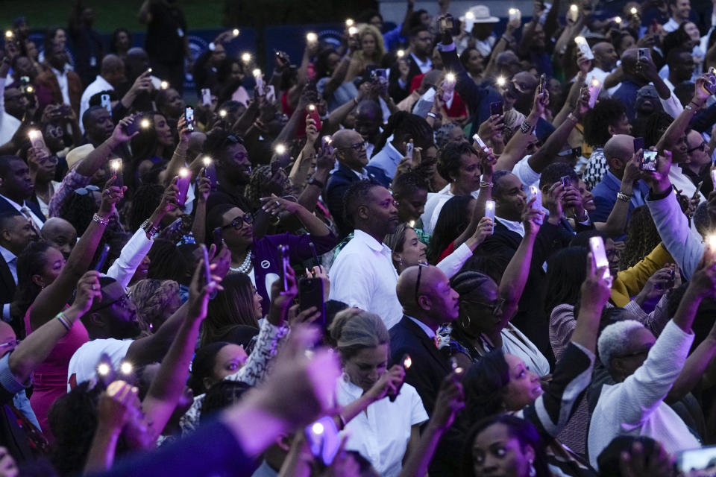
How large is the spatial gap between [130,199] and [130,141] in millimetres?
3261

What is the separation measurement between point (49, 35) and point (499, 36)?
26.3 feet

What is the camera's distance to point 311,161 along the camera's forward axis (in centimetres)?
1725

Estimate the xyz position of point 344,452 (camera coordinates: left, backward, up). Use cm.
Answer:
(4, -696, -68)

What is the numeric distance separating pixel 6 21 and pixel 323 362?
1977 inches

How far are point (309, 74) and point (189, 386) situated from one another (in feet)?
57.4

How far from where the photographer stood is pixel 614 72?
74.4 feet

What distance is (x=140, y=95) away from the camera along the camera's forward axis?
23.7m

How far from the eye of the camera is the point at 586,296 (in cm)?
848

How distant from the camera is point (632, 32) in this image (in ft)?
89.4

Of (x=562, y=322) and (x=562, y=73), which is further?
(x=562, y=73)

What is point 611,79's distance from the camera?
22.6 metres

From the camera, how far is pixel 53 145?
20406 millimetres

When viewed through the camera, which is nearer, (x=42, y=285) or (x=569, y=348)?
(x=569, y=348)

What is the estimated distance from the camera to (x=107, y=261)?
13.9m

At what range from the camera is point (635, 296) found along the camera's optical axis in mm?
12508

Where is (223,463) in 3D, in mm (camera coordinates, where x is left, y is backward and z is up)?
(265, -4312, -444)

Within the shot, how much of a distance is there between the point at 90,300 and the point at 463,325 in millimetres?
2629

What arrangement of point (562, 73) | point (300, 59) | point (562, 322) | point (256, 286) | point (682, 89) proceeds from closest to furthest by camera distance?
point (562, 322) → point (256, 286) → point (682, 89) → point (562, 73) → point (300, 59)

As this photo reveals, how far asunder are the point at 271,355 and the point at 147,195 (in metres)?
7.07

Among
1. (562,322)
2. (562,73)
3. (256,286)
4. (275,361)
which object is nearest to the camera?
(275,361)

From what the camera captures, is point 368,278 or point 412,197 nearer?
point 368,278

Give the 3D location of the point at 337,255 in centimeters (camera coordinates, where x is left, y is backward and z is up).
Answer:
(12, -1277, -10)
